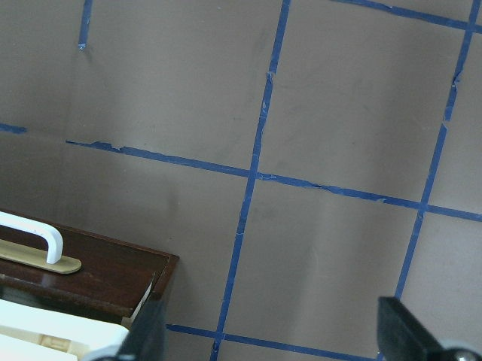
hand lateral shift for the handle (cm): left by 21.0
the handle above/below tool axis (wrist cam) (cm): up by 0.6
